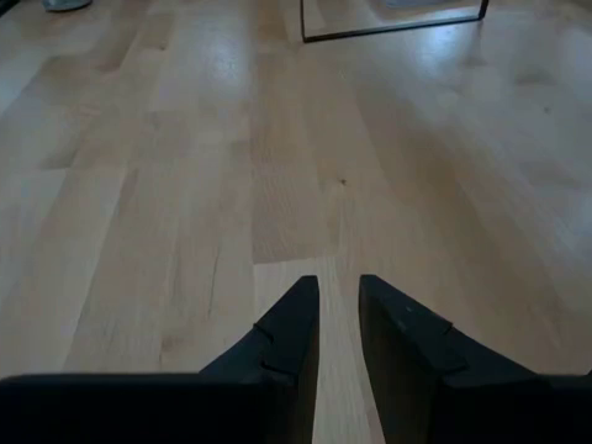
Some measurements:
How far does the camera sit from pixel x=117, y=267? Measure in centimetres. about 21.9 cm
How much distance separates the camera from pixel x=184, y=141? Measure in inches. about 11.9 in
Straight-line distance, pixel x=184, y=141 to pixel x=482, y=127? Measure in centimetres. about 22.2 cm
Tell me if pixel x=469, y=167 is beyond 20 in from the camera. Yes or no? no
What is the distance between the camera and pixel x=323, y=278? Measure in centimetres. about 20.7 cm
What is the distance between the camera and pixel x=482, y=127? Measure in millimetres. about 293 mm
